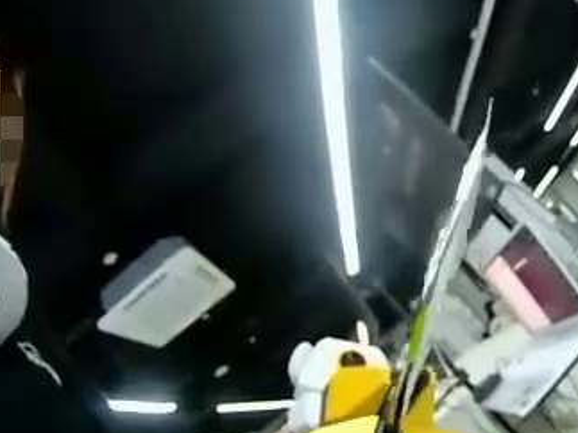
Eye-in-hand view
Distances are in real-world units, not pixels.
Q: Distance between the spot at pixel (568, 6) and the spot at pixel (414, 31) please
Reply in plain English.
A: Roughly 7.2ft in a straight line.
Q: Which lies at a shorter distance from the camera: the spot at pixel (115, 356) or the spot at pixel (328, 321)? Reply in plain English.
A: It's the spot at pixel (115, 356).
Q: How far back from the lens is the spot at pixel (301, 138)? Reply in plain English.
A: Around 9.3ft.
